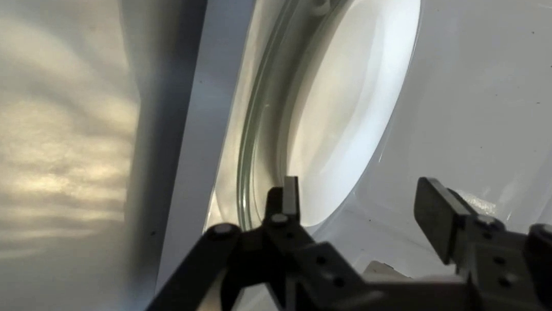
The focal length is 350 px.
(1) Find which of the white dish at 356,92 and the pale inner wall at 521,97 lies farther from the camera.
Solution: the pale inner wall
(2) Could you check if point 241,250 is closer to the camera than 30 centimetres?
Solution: yep
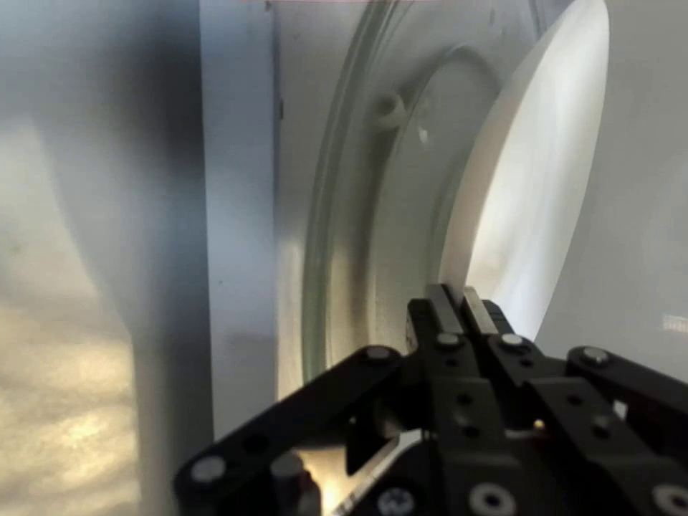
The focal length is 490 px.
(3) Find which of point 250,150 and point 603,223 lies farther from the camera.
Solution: point 603,223
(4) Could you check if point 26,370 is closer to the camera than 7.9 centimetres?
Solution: nope
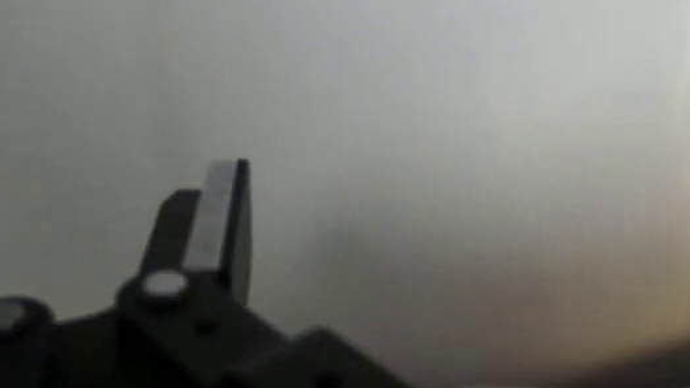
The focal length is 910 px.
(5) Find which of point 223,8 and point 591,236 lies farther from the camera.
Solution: point 591,236
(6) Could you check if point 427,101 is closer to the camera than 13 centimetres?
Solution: nope
